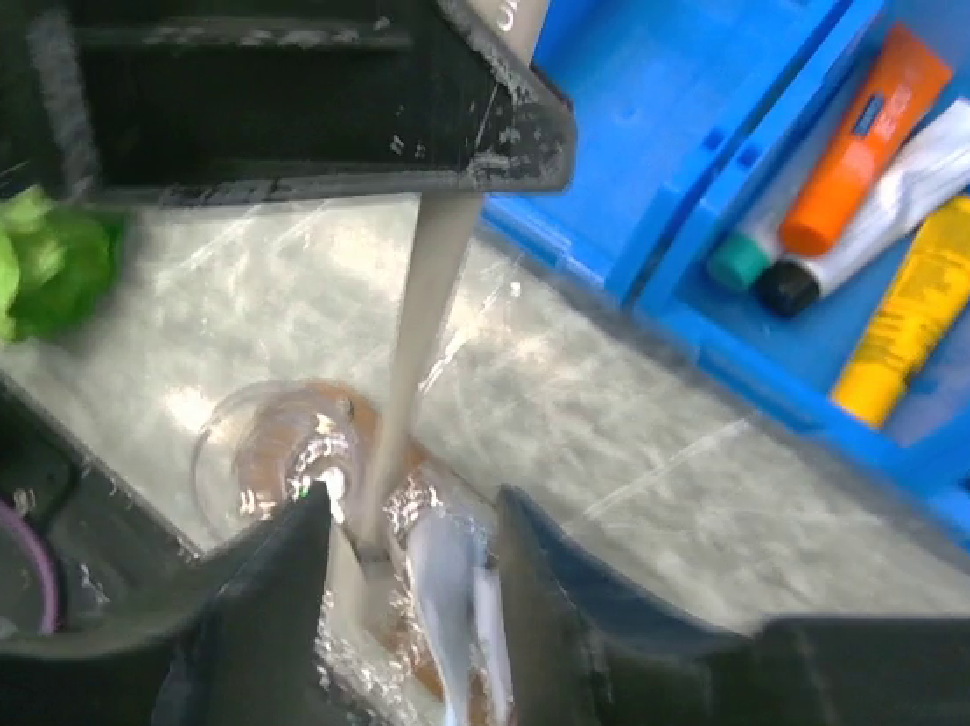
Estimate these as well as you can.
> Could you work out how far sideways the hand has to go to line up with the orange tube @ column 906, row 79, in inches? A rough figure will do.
right 10 inches
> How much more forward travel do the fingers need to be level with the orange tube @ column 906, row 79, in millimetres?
300 millimetres
